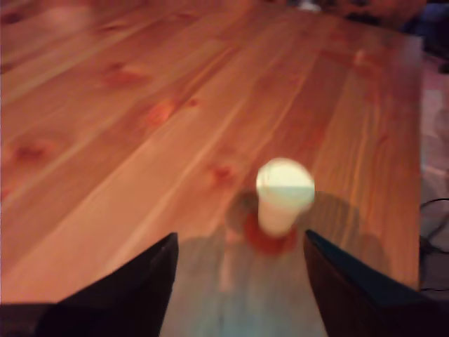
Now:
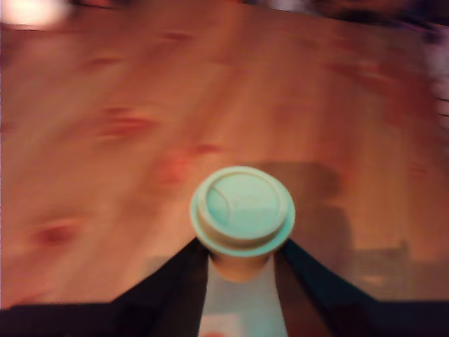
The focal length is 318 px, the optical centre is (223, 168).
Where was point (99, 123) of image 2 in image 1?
[94, 72]
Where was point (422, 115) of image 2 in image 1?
[404, 100]
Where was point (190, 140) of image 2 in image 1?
[174, 94]
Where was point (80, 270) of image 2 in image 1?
[46, 177]
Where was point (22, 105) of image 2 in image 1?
[29, 51]
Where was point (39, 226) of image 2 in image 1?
[19, 140]
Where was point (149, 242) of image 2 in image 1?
[114, 164]
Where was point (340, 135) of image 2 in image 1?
[318, 106]
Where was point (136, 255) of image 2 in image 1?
[99, 172]
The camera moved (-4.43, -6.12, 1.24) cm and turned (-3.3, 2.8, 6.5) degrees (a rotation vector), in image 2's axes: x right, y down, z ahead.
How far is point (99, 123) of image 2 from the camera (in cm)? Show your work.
Same point in image 1: (94, 72)
Lens distortion: small
Without the rotation = (94, 72) rotated by (3.3, -2.8, -6.5) degrees = (61, 66)
Parallax in y = 66 − 123 = -57 px
Pixels from centre = 66 − 168 = -102 px
Depth = (focal length × move down − pixels from centre × move ahead) / parallax = (318 × (-6.12) − (-102) × 1.24) / (-57) = (-1946.16 − (-126.48)) / (-57) = -1819.68 / (-57) = 31.9 cm
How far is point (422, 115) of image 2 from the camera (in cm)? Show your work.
Same point in image 1: (404, 100)
Lens distortion: small
Without the rotation = (404, 100) rotated by (3.3, -2.8, -6.5) degrees = (377, 64)
Parallax in y = 64 − 115 = -51 px
Pixels from centre = 64 − 168 = -104 px
Depth = (focal length × move down − pixels from centre × move ahead) / parallax = (318 × (-6.12) − (-104) × 1.24) / (-51) = (-1946.16 − (-128.96)) / (-51) = -1817.2 / (-51) = 35.6 cm
